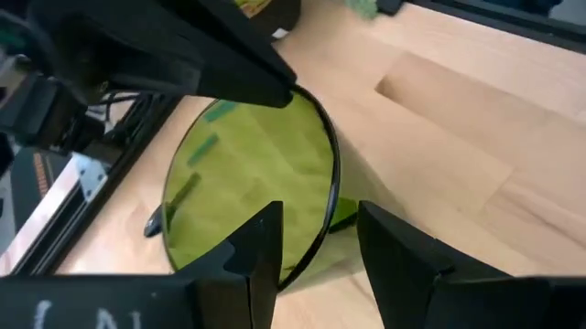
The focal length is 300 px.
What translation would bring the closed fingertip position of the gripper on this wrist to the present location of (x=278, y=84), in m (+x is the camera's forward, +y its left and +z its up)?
(0.006, 0.017, 0.051)

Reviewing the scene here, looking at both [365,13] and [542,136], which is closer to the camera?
[542,136]

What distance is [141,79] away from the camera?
0.362 feet

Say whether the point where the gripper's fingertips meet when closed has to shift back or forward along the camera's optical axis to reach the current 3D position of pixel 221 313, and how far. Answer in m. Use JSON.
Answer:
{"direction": "back", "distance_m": 0.066}

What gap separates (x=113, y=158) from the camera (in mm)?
434

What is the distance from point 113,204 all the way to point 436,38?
461 millimetres

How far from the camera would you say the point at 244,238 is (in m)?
0.075

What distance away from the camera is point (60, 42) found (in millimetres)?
78

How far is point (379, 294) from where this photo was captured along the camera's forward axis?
8.8 cm

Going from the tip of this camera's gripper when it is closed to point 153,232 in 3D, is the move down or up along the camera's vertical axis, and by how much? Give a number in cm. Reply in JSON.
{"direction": "down", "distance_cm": 5.6}

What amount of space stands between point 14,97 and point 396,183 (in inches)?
16.33

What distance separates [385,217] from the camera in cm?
9.0

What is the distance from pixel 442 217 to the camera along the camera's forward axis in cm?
21.1

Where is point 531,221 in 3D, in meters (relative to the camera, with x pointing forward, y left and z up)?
(0.185, -0.149, -0.034)

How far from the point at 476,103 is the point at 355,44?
13.2cm

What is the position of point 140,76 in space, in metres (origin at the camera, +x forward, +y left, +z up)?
(0.110, 0.058, 0.034)

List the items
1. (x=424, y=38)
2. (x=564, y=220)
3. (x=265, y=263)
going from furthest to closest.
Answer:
(x=424, y=38), (x=564, y=220), (x=265, y=263)

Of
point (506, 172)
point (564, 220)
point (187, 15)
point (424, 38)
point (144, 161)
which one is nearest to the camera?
point (187, 15)

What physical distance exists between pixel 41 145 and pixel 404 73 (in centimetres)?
41.0

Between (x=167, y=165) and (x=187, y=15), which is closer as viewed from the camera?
(x=187, y=15)

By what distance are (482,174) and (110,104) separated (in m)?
0.509

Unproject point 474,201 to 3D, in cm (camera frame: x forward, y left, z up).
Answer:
(20.4, -12.4, -2.3)

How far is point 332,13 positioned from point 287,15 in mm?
52

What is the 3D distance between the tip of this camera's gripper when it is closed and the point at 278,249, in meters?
0.026

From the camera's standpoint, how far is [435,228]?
8.31 inches

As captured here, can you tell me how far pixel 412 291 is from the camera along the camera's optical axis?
0.069 m

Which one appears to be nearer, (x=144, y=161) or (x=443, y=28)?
(x=443, y=28)
